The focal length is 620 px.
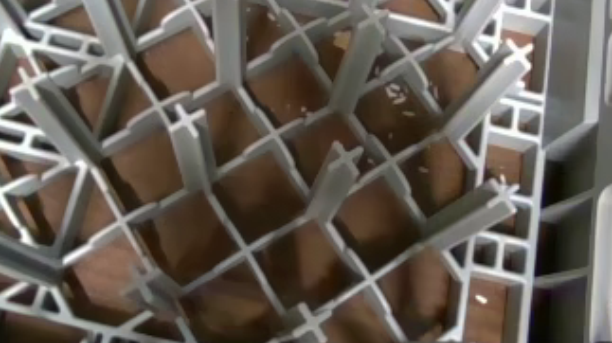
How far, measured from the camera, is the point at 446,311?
278mm

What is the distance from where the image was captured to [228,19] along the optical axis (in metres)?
0.23

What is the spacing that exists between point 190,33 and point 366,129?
10.0cm

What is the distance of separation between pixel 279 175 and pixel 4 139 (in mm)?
127

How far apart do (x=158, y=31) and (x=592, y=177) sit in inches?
8.08

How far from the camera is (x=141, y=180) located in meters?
0.28

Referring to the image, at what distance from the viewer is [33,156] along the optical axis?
272 millimetres

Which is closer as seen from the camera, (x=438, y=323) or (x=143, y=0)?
(x=438, y=323)

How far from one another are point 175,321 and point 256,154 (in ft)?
0.27

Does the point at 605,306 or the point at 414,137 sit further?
the point at 414,137

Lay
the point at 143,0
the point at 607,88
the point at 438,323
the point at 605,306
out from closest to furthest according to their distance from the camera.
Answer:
1. the point at 605,306
2. the point at 607,88
3. the point at 438,323
4. the point at 143,0

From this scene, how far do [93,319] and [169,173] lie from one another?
0.235 feet

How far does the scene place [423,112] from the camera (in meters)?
0.30

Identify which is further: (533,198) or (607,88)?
(533,198)

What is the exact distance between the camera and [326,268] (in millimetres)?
277

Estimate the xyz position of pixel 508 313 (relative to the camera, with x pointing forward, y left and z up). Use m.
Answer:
(0.279, -0.090, -0.063)

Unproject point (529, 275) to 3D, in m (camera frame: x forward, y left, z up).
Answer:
(0.279, -0.100, -0.047)

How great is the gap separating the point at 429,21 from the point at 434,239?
0.379 ft

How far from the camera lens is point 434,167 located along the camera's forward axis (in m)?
0.30

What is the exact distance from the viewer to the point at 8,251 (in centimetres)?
21.2

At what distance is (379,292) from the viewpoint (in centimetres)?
26.7

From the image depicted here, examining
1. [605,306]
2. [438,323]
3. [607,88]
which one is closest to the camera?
[605,306]

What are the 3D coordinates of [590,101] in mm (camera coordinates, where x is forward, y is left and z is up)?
(263, -121, 30)
